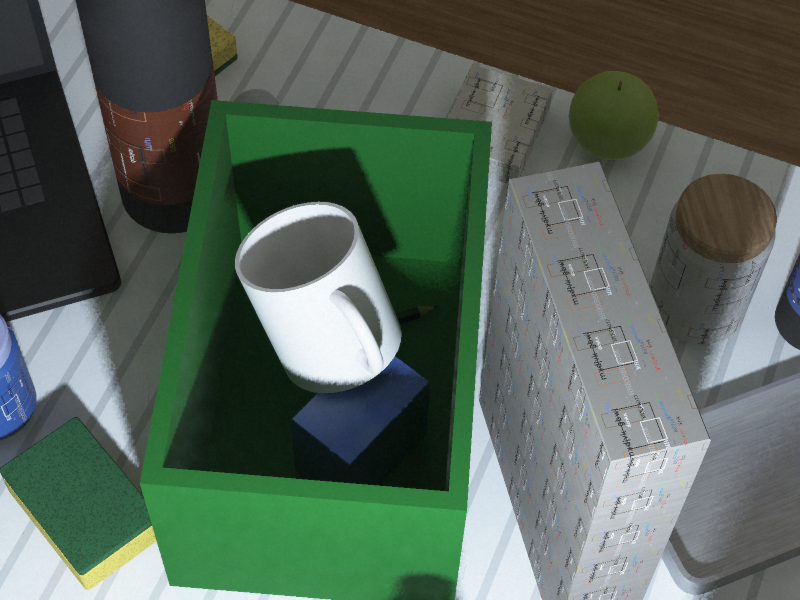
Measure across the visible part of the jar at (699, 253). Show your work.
Actual size ≈ 7.4 cm
Edge pixels: (663, 239), (759, 277)
Apparent size = √((759 - 663)² + (277 - 239)²) = 103 px
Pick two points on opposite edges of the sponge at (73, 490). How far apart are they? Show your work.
Actual size ≈ 10.8 cm
Edge pixels: (36, 443), (128, 561)
Apparent size = √((128 - 36)² + (561 - 443)²) = 150 px
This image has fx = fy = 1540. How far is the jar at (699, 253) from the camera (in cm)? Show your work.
Distance from the camera = focal length × actual size / apparent size = 1540 × 7.4 / 103 = 110.6 cm
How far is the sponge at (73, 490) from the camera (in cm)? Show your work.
Distance from the camera = focal length × actual size / apparent size = 1540 × 10.8 / 150 = 110.9 cm
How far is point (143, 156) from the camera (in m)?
1.16
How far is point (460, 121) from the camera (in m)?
1.09
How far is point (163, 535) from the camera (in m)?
1.01
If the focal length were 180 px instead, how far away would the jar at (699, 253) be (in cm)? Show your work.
Distance from the camera = focal length × actual size / apparent size = 180 × 7.4 / 103 = 12.9 cm
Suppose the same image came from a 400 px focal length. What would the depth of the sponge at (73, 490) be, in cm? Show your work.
Distance from the camera = focal length × actual size / apparent size = 400 × 10.8 / 150 = 28.8 cm
